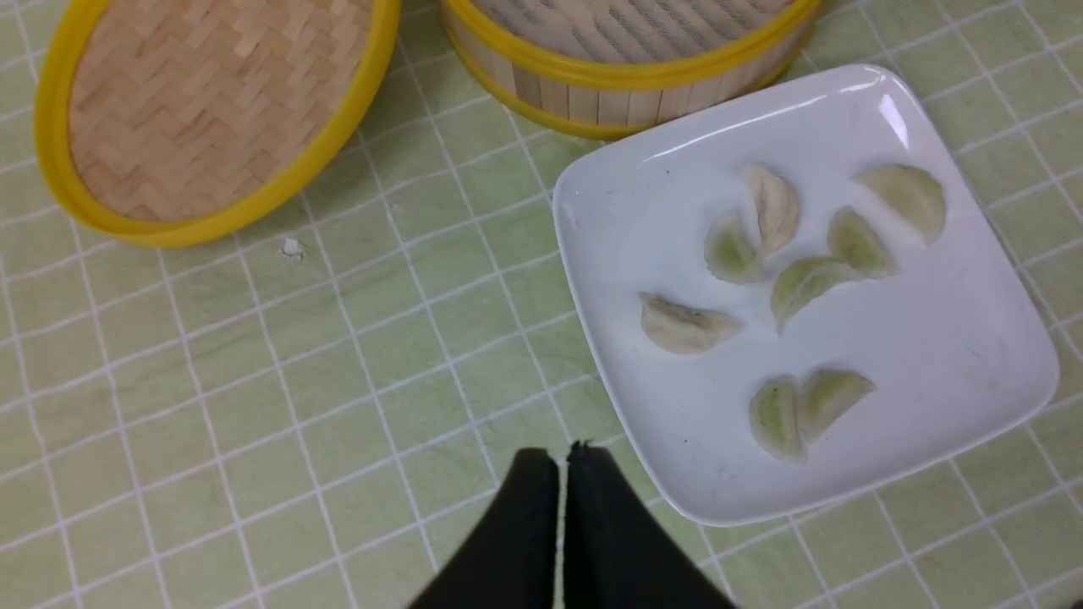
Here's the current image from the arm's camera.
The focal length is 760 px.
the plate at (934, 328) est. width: 23.8 cm
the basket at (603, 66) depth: 42.3 cm
